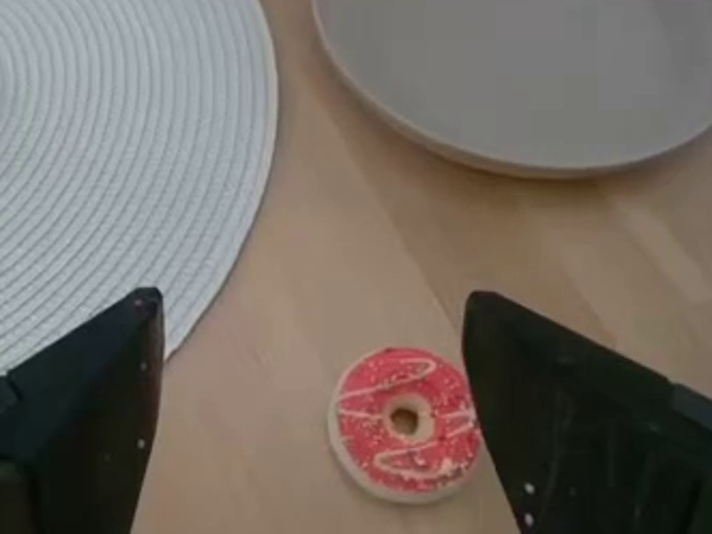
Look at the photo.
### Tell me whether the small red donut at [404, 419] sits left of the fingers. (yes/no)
no

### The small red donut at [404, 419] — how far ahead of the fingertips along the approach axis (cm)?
9.1 cm

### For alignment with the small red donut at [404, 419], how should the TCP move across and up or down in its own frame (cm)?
3.7 cm to the right / 8.3 cm down

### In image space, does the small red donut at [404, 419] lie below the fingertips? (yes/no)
yes

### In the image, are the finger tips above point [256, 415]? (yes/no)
yes

